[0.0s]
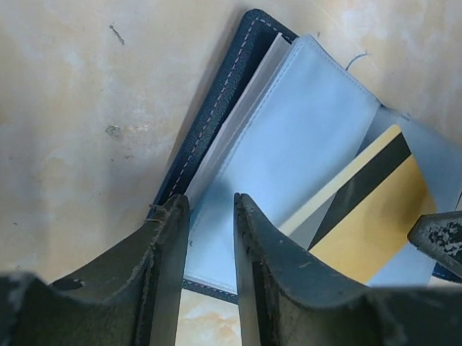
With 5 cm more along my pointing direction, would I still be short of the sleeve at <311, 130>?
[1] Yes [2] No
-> 2
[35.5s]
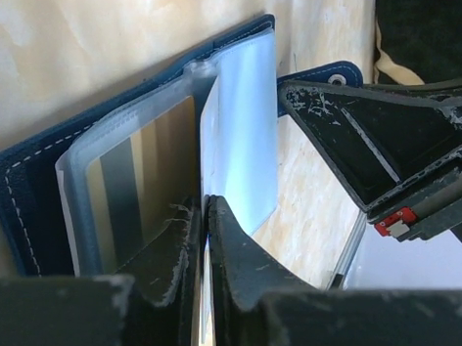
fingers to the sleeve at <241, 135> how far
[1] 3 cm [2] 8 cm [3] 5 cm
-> 3
